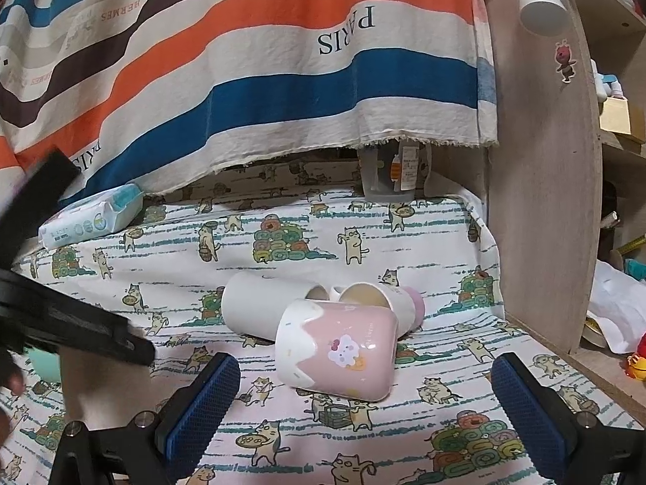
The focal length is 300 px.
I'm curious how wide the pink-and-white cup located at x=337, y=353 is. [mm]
That'd be about 95 millimetres.
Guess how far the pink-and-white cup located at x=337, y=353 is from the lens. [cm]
It's roughly 22.1 centimetres from the lens.
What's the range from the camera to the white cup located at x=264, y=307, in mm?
About 321 millimetres.
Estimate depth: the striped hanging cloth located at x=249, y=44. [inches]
Roughly 11.1 inches from the viewpoint.
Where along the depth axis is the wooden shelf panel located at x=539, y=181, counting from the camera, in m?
Approximately 0.309 metres.
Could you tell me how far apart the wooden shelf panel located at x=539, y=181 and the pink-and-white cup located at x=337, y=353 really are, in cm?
About 29.6 centimetres.
